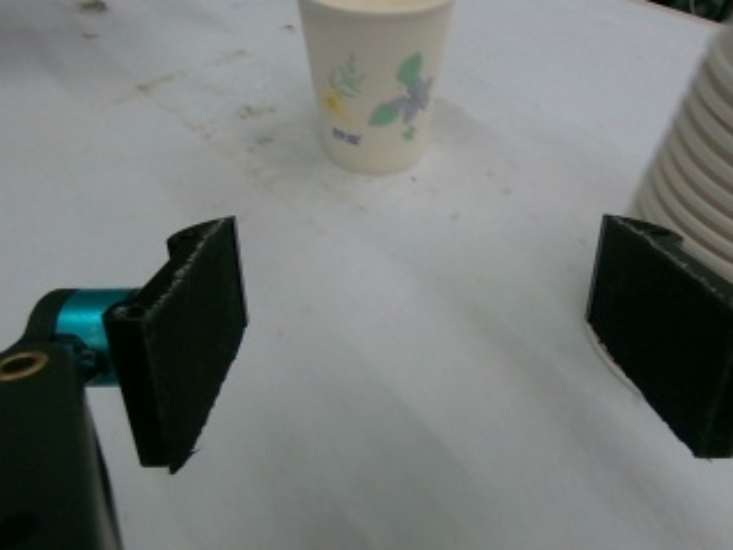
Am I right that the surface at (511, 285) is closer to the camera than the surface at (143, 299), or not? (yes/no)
no
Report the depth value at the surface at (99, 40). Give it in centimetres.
34.4 centimetres
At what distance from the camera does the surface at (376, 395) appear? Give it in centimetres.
16.5 centimetres
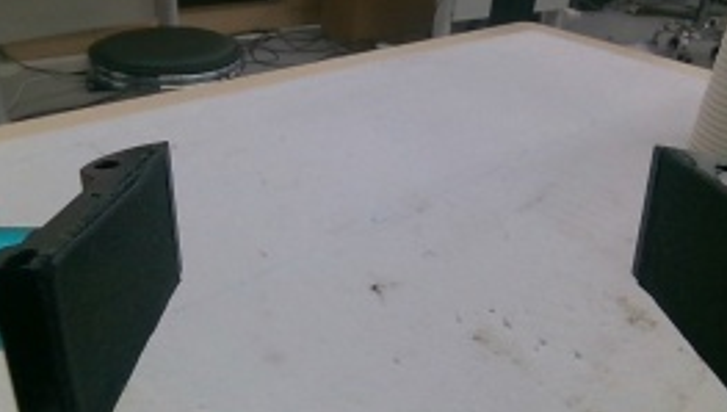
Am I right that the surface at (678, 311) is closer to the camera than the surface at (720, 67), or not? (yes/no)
yes
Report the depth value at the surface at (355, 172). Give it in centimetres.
37.2 centimetres
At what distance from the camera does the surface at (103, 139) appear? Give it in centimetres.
38.4 centimetres
